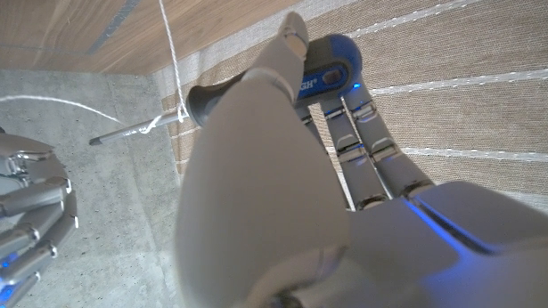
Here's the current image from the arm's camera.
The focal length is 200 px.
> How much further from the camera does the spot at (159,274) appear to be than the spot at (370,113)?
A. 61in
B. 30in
B. 30in
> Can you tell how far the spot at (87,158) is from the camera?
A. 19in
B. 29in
B. 29in
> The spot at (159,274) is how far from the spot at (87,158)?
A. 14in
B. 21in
B. 21in
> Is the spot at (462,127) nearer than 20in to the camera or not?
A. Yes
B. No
A. Yes
